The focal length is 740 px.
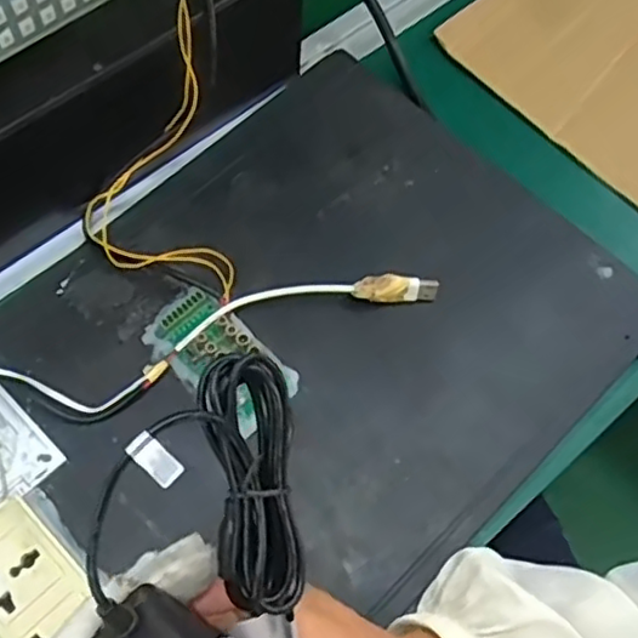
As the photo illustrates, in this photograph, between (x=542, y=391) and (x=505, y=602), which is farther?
(x=542, y=391)

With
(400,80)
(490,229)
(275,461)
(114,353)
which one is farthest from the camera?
(400,80)

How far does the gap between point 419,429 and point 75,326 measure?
0.703 feet

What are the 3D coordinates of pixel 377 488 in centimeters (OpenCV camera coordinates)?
(3.3, 9.5, 41.3)

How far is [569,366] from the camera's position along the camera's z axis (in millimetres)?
450

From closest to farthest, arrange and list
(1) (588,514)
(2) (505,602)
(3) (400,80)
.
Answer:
(2) (505,602) → (3) (400,80) → (1) (588,514)

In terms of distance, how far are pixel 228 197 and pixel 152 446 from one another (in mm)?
305

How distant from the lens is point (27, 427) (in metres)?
0.408

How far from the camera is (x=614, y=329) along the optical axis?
464mm

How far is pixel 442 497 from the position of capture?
1.343ft

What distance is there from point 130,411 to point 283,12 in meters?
0.280

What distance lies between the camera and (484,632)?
0.338m

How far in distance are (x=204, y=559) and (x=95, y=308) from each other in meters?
0.235

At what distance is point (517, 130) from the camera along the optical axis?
1.795 feet

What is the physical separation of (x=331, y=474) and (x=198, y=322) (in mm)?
121

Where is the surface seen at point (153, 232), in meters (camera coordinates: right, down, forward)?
(-0.111, -0.058, 0.496)

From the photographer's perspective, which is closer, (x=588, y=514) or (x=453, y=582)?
(x=453, y=582)

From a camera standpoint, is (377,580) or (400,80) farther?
(400,80)

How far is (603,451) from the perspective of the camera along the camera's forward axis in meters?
1.310

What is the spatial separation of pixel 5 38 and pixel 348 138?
223 millimetres

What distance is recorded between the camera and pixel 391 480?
1.360 ft

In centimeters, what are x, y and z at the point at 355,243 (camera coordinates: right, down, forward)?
(2.4, -4.9, 49.1)

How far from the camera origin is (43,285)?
45.5cm
